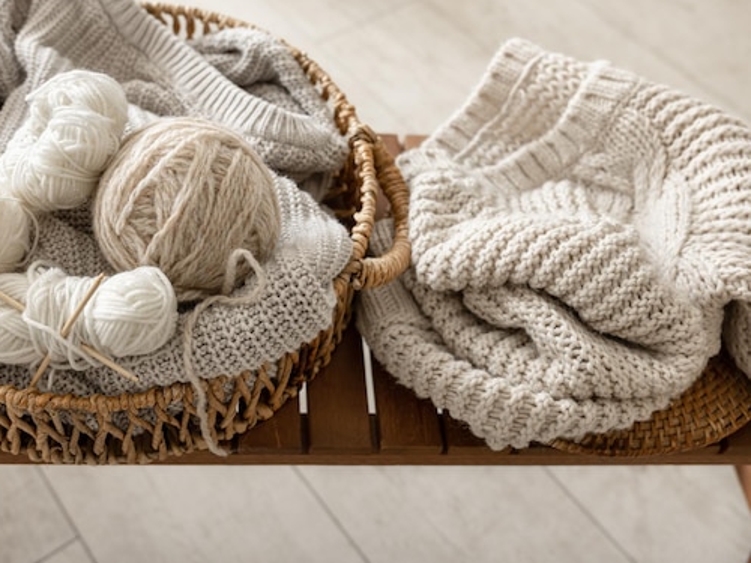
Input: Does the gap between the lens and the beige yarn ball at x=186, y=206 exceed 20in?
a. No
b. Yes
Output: b. Yes
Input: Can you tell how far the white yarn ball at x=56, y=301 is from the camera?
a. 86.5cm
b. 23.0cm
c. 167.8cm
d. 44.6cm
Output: a. 86.5cm
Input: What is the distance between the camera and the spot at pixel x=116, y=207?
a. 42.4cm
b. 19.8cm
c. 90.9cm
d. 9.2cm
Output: c. 90.9cm
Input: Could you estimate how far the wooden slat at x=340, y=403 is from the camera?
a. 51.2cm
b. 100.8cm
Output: b. 100.8cm
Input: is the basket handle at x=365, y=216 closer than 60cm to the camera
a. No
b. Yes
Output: a. No
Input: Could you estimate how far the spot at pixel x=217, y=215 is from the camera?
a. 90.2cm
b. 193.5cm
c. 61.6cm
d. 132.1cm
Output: a. 90.2cm
